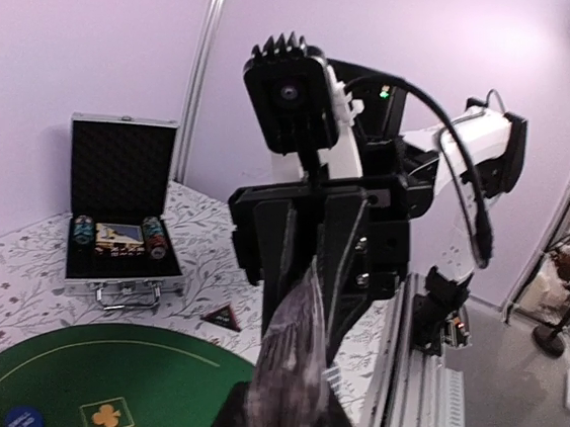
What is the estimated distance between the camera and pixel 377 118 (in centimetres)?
22.8

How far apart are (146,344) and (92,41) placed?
0.571 m

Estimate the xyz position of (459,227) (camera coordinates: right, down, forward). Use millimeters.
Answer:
(298, 22, 541)

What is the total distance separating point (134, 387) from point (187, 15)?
83.8 centimetres

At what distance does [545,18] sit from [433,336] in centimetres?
76.0

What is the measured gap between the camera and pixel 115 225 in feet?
2.060

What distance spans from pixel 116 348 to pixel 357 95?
42.7cm

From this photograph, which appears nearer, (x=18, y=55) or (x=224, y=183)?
(x=18, y=55)

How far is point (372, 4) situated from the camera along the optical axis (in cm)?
70.5

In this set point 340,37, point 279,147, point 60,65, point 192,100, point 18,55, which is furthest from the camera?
point 192,100

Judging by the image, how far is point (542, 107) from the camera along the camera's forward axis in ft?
2.036

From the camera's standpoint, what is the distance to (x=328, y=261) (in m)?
0.141

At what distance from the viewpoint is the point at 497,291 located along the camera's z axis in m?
0.778

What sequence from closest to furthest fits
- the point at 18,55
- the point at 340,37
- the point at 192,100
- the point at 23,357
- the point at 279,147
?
1. the point at 279,147
2. the point at 23,357
3. the point at 18,55
4. the point at 340,37
5. the point at 192,100

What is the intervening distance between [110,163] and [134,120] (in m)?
0.092

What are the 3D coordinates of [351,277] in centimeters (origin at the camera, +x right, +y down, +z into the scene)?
(3.4, 3.3, 17.1)

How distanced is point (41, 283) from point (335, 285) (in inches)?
21.09

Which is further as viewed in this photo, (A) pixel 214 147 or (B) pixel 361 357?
(A) pixel 214 147

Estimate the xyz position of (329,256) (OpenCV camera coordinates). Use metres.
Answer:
(0.019, 0.018, 0.142)

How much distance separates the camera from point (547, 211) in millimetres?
678

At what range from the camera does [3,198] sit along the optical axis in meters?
0.498

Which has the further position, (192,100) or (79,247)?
(192,100)

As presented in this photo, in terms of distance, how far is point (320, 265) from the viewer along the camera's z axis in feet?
0.458
